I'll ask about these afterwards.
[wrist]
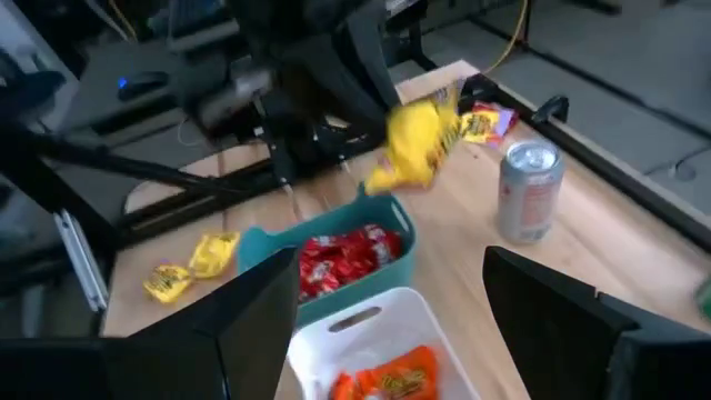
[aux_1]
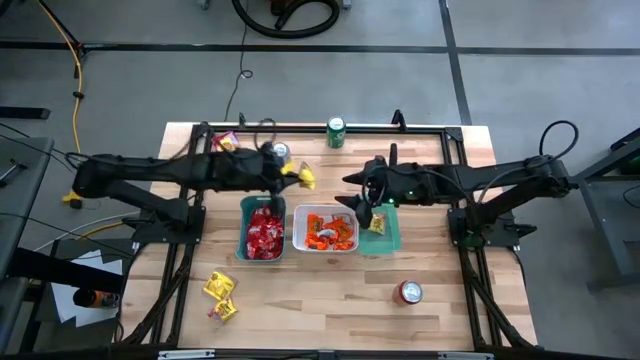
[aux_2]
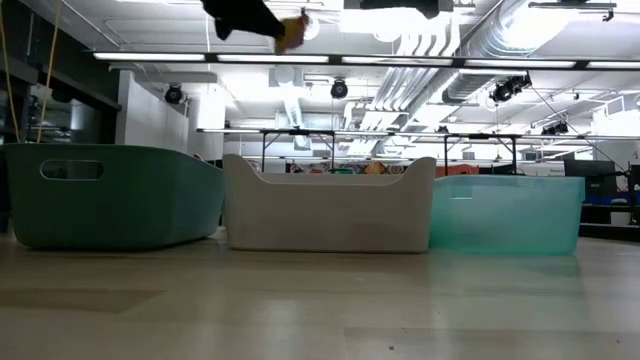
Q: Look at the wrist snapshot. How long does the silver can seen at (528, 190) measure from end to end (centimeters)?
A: 12.9
